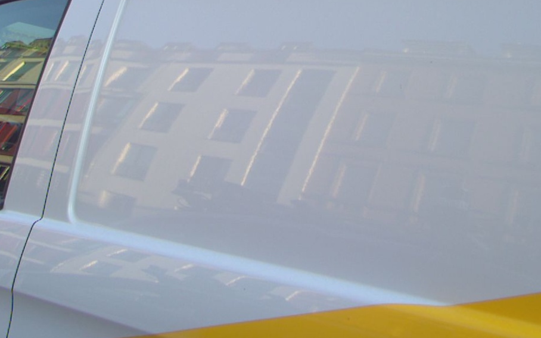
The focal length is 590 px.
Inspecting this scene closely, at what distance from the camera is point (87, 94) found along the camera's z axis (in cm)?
145

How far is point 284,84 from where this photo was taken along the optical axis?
1.18 m

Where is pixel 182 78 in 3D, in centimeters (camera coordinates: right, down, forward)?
(-20, -20, 130)

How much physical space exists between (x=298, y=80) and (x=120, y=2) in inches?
21.7

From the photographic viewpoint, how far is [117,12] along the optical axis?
1.46 metres

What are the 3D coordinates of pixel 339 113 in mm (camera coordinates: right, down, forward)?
(131, -104, 1133)

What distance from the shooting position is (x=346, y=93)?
3.80 feet

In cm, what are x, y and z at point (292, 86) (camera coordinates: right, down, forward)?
(5, -16, 119)

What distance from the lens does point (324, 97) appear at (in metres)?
1.16

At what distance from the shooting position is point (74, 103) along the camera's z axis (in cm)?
155

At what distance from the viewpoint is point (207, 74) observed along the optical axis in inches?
50.5

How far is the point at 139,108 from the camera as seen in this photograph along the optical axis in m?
1.46

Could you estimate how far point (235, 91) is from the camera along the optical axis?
49.6 inches
